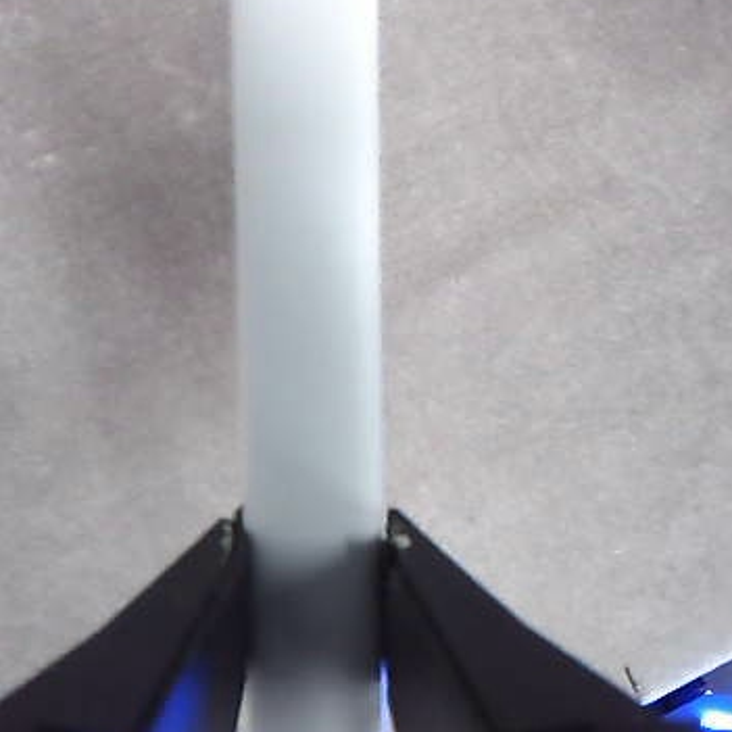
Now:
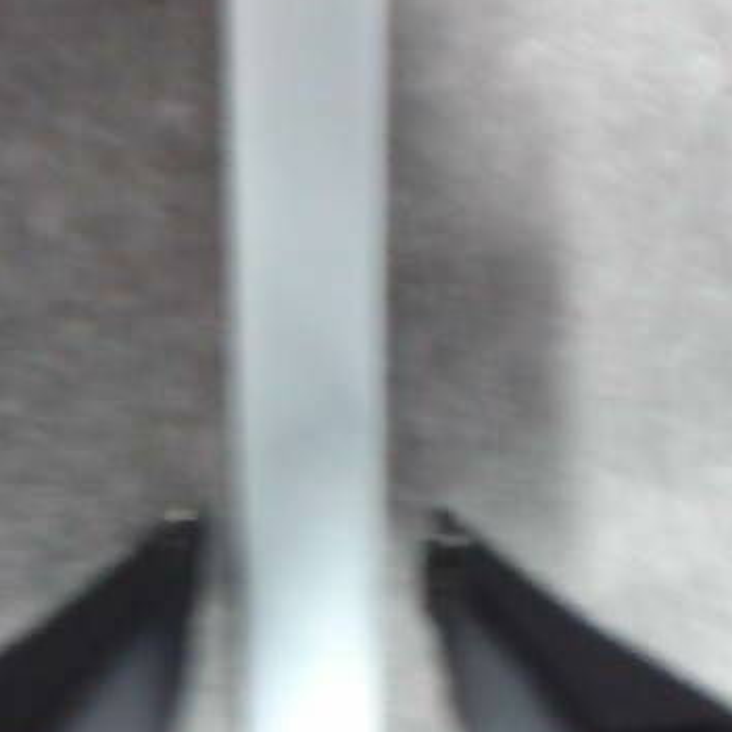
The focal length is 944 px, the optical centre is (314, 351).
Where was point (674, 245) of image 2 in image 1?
[497, 55]
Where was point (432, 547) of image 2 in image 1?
on the gripper
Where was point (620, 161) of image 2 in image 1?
[460, 30]
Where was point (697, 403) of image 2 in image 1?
[530, 116]
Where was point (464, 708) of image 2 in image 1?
on the gripper
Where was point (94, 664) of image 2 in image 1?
on the gripper
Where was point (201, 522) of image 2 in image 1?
on the gripper
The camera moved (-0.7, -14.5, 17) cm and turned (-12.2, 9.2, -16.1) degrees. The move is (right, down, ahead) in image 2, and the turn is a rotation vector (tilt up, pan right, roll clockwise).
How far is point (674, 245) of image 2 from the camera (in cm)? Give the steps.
Same point in image 1: (497, 55)
Lens distortion: small
With the camera's turn undone = (497, 55) rotated by (12.2, -9.2, 16.1) degrees = (462, -124)
Parallax in y = -124 − 245 = -369 px
Pixels from centre = -124 − 351 = -475 px
Depth = (focal length × move down − pixels from centre × move ahead) ÷ parallax = (944 × (-14.5) − (-475) × 17) ÷ (-369) = (-13688 − (-8075)) ÷ (-369) = -5613 ÷ (-369) = 15.2 cm
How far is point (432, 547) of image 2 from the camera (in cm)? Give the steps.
Same point in image 1: it moves with the camera, so can't triangulate
Depth ≈ 12.6 cm
